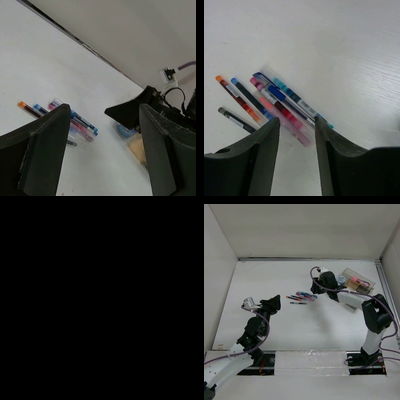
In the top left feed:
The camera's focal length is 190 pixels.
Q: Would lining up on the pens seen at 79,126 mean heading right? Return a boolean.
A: false
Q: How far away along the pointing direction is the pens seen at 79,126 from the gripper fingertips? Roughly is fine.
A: 13 centimeters
